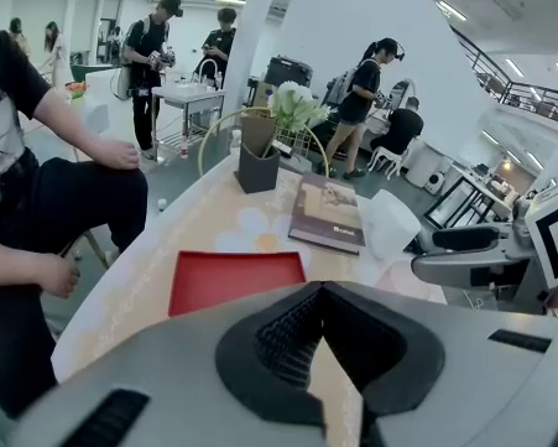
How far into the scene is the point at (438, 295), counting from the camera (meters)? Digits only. 0.3
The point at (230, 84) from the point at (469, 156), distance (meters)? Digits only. 4.7
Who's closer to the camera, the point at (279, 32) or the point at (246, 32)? point at (246, 32)
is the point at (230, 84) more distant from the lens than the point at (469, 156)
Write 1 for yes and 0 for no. 0
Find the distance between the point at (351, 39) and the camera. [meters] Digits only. 1.7
